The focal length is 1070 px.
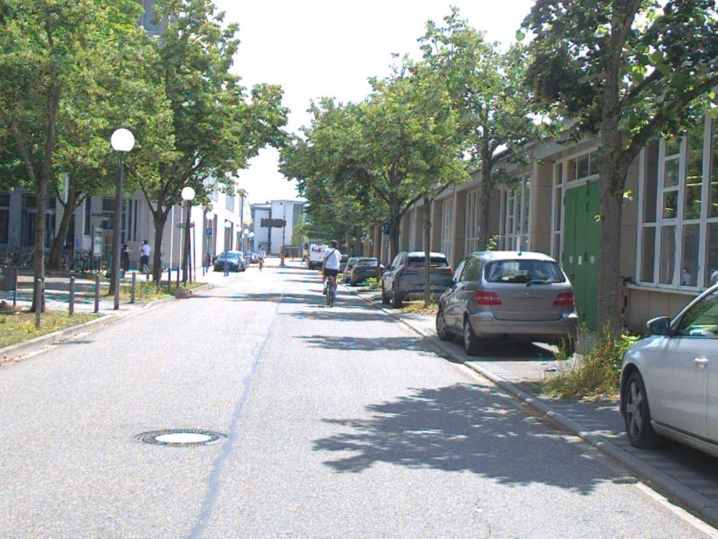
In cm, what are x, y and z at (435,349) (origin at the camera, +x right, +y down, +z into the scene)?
(130, 128, 1822)

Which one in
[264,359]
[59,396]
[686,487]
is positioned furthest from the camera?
[264,359]

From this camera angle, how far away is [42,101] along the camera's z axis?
67.7 feet

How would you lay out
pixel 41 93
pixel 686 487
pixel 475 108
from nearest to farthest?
1. pixel 686 487
2. pixel 41 93
3. pixel 475 108

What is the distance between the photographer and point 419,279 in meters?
32.1

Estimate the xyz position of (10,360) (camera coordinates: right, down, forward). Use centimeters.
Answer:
(-454, 113, 1393)

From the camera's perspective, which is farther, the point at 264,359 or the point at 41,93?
the point at 41,93

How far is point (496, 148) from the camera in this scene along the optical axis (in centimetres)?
2197

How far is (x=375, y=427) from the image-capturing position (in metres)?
9.53

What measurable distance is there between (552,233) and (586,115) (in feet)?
52.0

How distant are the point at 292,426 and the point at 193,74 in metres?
28.4

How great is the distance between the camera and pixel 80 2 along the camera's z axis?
19913 millimetres

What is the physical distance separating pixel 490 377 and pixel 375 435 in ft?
17.1

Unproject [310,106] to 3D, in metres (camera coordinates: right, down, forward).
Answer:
(-1.88, -5.93, 40.98)

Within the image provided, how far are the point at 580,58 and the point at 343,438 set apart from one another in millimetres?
7425

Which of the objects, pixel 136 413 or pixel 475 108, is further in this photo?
pixel 475 108

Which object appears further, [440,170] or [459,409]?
[440,170]

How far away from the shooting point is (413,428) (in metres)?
9.52

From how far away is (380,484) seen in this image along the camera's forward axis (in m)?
7.11

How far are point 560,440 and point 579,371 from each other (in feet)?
11.5

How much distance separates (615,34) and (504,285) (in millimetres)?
5130

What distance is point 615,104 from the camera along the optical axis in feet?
41.9

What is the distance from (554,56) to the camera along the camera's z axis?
47.8 feet
